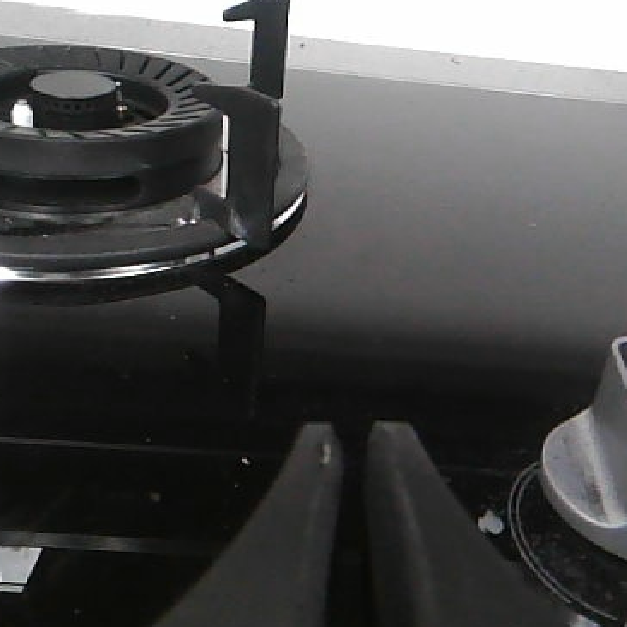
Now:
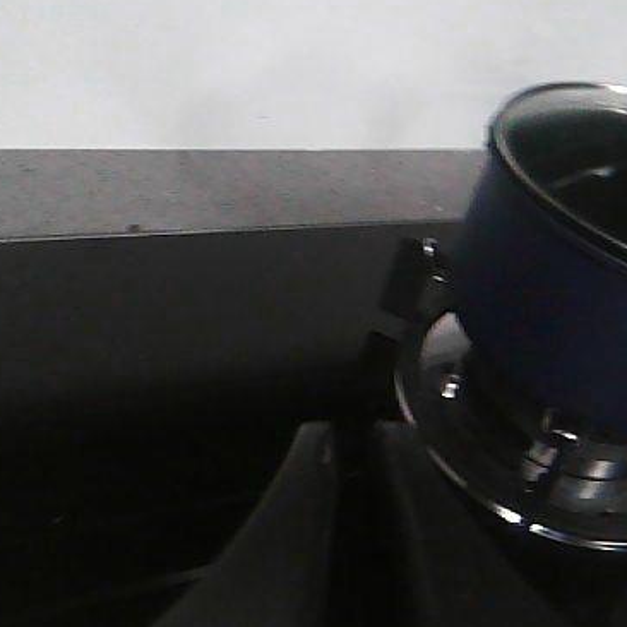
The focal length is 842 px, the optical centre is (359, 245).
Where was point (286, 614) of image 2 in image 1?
on the gripper
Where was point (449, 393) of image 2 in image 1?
out of view
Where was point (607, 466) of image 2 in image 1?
out of view
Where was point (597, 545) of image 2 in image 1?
out of view
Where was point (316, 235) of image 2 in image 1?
out of view
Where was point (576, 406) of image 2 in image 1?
out of view
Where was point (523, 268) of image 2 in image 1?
out of view
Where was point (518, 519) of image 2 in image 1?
out of view
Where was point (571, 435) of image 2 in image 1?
out of view
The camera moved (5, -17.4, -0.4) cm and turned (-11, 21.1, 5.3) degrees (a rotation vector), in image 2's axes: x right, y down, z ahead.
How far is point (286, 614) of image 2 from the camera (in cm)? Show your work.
Same point in image 1: it moves with the camera, so can't triangulate
Estimated depth ≈ 6.9 cm
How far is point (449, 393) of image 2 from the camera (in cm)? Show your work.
Same point in image 1: out of view, so can't triangulate
Estimated depth ≈ 41.7 cm
